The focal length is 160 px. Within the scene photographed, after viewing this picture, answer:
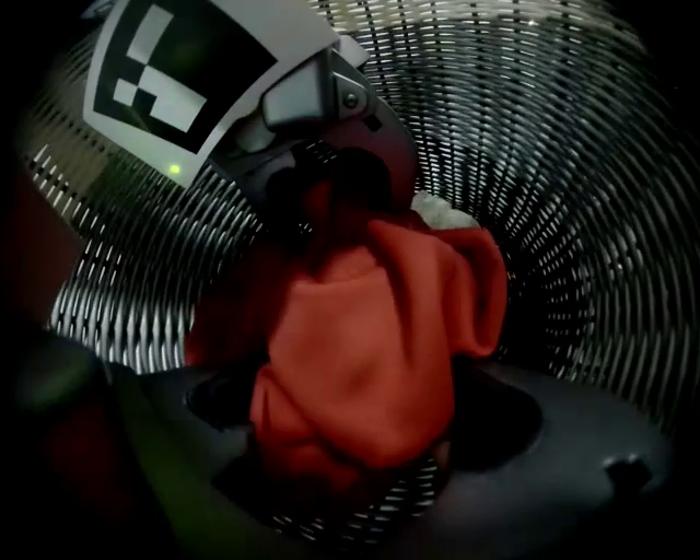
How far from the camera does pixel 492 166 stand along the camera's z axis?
14.0cm

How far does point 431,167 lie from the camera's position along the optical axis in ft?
0.672
